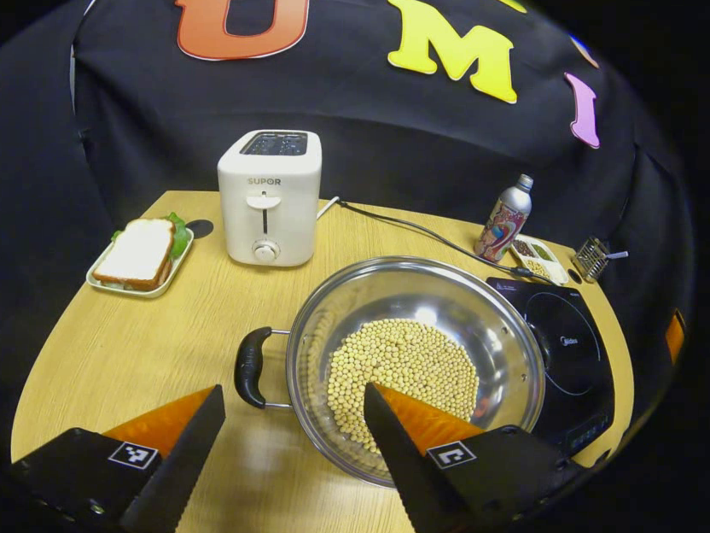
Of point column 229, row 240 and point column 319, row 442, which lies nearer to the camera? point column 319, row 442
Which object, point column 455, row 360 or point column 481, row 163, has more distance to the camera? point column 481, row 163
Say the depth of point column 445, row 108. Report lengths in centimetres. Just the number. 50.2
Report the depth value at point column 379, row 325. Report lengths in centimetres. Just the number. 31.0
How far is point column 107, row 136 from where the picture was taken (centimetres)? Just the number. 35.0
